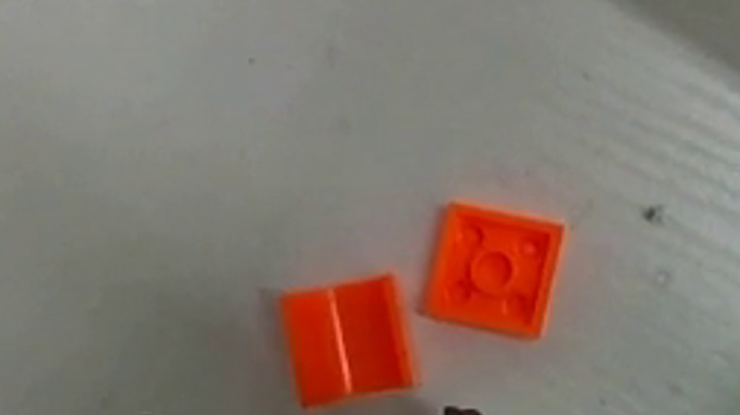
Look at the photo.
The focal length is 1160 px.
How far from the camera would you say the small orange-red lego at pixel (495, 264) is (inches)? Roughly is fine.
6 in from the camera.

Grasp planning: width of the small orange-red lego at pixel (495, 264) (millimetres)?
16 mm wide.

